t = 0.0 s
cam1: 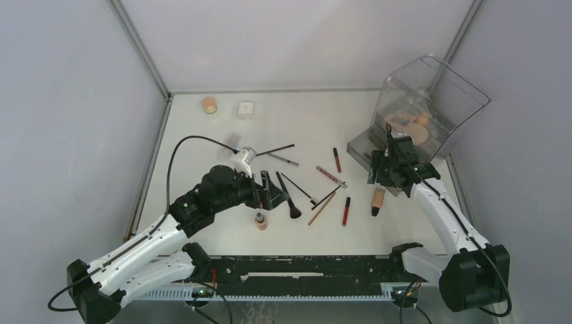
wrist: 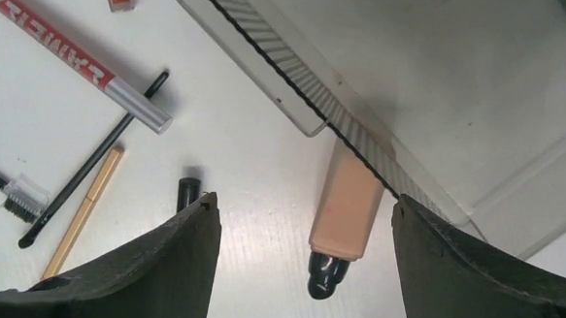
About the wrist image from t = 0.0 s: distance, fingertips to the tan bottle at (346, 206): 0.076 m.
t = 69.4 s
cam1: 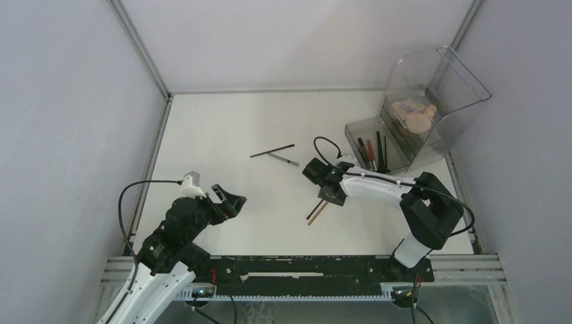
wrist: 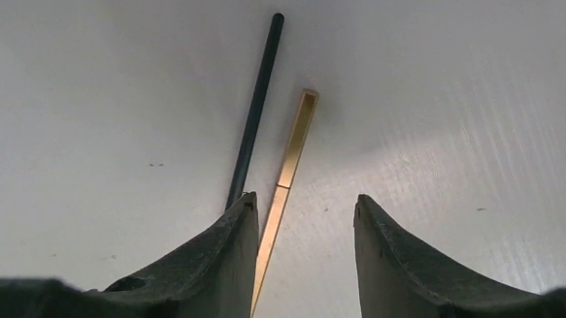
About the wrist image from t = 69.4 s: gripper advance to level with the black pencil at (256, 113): 0.035 m.
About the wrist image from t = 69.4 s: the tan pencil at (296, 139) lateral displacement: Left 0.004 m.
